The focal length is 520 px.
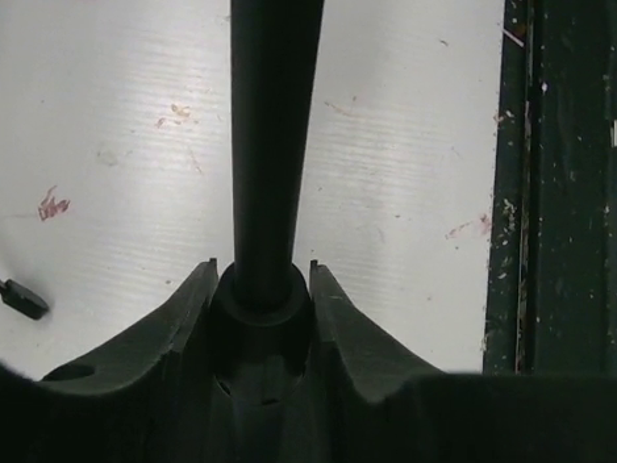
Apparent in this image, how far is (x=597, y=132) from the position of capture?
312 mm

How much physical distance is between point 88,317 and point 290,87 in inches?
8.29

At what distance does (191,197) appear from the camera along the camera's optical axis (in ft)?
0.87

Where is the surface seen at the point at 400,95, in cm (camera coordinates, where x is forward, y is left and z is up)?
(29.3, -5.2, 7.8)

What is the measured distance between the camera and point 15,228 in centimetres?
24.8

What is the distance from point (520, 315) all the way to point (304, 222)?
131 mm

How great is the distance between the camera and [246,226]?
0.10m

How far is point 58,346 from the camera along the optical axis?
0.803 ft

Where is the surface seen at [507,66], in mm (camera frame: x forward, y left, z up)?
(312, -120, 100)

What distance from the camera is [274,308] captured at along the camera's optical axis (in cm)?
11.8

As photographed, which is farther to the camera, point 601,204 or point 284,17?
point 601,204

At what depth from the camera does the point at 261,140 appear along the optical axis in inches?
3.34

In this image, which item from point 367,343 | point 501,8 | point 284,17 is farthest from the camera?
point 501,8

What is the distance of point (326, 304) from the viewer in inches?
4.38

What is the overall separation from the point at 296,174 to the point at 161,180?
0.19 meters

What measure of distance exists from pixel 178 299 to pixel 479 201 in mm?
220

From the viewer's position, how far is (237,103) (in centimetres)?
8.2

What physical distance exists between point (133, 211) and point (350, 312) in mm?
184

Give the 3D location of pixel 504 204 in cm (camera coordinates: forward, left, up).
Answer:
(29.7, -11.2, 1.6)

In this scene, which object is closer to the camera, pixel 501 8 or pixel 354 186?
pixel 354 186

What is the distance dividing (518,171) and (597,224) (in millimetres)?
55

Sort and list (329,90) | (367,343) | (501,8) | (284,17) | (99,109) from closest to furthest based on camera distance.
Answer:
(284,17) → (367,343) → (99,109) → (329,90) → (501,8)

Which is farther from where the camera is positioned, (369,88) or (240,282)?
(369,88)
